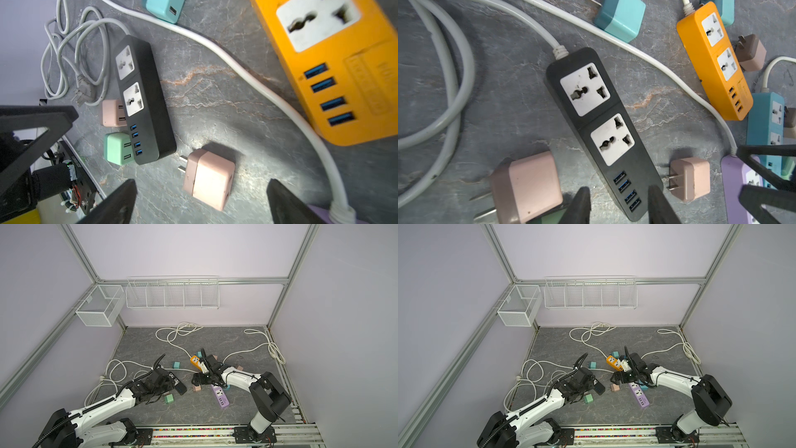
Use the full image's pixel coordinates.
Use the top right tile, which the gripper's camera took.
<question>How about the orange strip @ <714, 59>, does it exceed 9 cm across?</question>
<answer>no</answer>
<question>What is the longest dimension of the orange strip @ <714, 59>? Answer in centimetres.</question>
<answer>Best guess, 15.4 cm.</answer>
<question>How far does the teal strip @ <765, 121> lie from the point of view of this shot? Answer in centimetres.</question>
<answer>I'd estimate 27.6 cm.</answer>
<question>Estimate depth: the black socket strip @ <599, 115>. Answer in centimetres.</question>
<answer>The depth is 14.9 cm.</answer>
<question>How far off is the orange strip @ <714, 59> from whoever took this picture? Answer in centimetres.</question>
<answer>That's 21.8 cm.</answer>
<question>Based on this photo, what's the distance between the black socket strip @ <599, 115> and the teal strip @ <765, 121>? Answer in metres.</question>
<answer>approx 0.293 m</answer>
